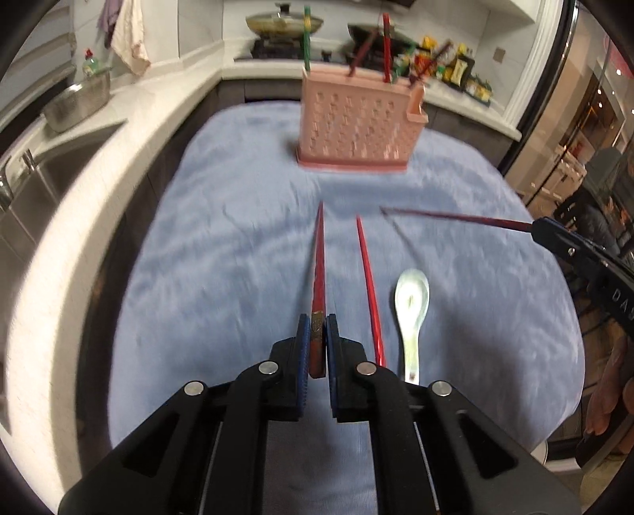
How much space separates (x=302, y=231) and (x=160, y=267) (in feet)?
0.546

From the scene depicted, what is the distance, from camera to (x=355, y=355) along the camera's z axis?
0.274ft

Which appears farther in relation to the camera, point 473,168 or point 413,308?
point 473,168

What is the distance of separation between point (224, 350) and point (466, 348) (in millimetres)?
241

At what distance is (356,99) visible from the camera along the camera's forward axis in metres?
0.257

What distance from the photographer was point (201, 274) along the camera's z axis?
0.223 m

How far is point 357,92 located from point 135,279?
0.343 meters

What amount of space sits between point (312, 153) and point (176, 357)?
307 millimetres

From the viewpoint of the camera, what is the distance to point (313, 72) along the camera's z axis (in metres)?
0.265

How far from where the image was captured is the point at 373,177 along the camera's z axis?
354 mm

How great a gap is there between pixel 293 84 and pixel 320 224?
655mm

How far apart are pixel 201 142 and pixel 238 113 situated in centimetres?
14.0

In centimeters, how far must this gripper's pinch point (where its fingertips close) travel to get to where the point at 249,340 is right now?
9.4

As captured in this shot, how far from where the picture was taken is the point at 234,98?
665 millimetres

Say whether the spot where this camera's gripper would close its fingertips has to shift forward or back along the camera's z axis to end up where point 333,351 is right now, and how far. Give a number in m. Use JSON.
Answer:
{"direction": "back", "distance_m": 0.045}

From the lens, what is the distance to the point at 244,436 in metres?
0.044

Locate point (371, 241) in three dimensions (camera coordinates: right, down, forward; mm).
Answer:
(63, -19, 276)

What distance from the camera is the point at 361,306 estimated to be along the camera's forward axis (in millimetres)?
229

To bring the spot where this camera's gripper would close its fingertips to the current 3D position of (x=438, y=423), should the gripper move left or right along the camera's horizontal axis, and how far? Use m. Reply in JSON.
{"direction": "right", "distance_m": 0.032}

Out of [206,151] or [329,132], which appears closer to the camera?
[329,132]

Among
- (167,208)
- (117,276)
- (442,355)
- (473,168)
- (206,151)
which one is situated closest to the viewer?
(442,355)

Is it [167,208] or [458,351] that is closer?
[458,351]

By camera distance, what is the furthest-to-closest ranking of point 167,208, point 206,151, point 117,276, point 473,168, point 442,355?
point 473,168 > point 206,151 > point 167,208 > point 117,276 > point 442,355

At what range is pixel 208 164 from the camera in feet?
1.080

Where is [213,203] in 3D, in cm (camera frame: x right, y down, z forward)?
(-13.2, -6.9, 28.5)

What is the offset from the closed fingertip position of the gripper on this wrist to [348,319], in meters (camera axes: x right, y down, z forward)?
(0.029, 0.023, 0.090)

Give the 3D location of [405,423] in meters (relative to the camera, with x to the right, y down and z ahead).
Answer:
(0.022, 0.042, 0.048)
